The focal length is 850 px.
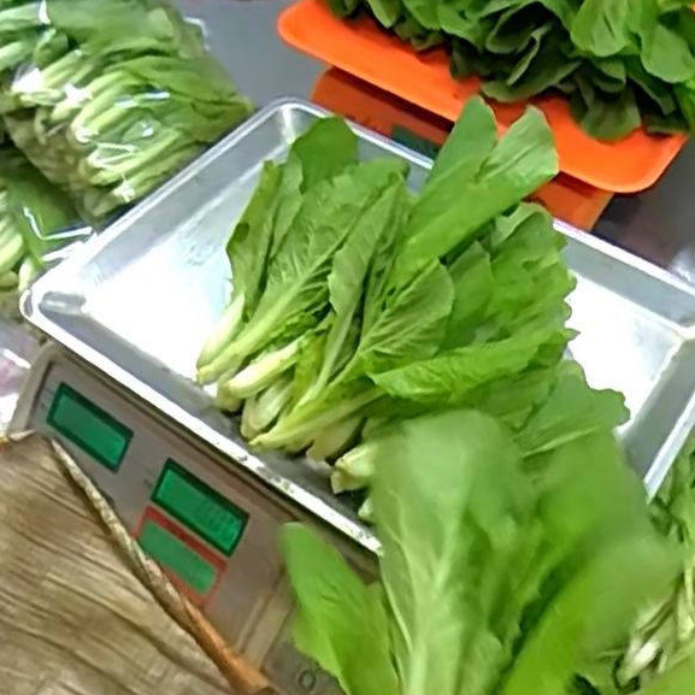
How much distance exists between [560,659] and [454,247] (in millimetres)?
196

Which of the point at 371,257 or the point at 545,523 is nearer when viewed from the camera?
the point at 545,523

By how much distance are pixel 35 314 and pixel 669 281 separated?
363 millimetres

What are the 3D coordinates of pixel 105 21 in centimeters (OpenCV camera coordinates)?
(-16.9, -22.8, 60.7)

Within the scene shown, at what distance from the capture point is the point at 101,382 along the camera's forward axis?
18.49 inches

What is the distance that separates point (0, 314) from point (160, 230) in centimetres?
14.7

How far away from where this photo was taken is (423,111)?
0.64 m

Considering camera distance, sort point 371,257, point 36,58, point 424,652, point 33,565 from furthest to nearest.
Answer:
point 36,58 > point 33,565 > point 371,257 > point 424,652

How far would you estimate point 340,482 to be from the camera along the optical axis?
1.332 ft

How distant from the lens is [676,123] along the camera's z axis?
1.879 ft

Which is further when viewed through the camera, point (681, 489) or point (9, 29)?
point (9, 29)

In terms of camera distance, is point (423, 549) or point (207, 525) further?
point (207, 525)

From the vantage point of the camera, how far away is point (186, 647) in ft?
1.48

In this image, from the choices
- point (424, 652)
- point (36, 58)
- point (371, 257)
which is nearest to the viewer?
point (424, 652)

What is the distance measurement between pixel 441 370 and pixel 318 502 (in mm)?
89

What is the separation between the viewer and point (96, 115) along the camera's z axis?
579mm

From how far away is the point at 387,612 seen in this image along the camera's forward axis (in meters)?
0.31

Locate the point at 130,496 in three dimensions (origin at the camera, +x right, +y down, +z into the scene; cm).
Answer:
(-12.1, 8.4, 48.0)

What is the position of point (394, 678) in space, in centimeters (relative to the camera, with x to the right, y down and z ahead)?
(1.7, 11.8, 30.0)

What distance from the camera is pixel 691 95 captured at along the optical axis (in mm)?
541

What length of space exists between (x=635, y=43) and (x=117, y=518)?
0.42 m

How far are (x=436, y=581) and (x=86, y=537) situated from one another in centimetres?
25.4

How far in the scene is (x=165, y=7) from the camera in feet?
2.16
